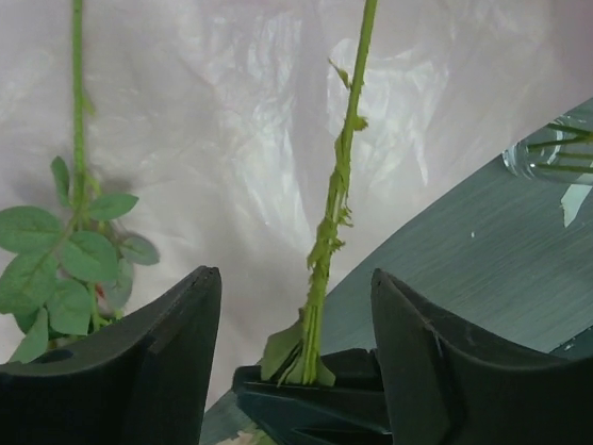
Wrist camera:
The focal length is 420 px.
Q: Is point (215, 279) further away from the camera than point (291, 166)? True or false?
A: false
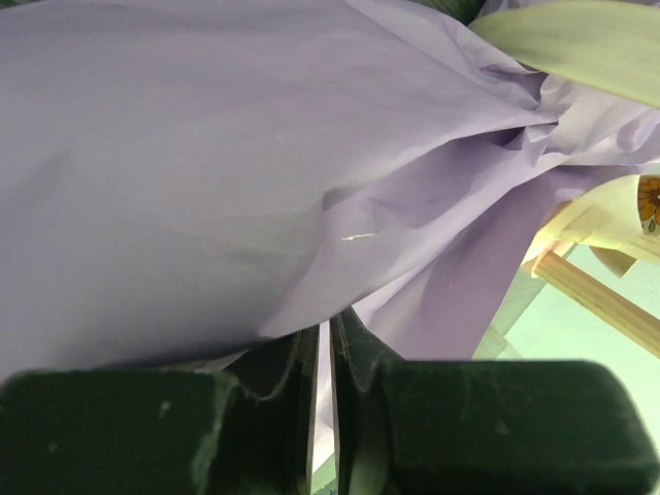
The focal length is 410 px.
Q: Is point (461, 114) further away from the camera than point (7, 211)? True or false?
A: true
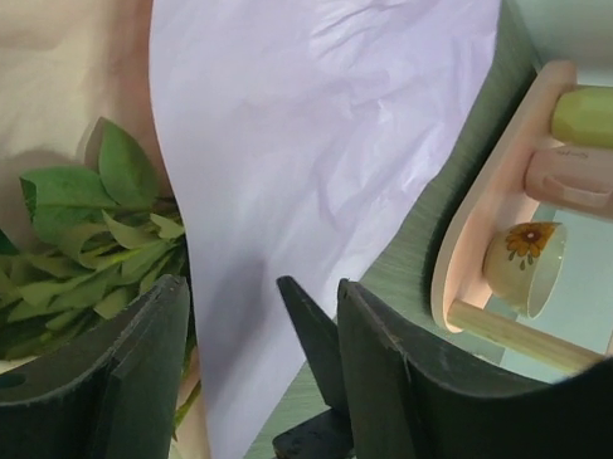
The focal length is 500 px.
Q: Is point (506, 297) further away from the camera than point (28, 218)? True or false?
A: true
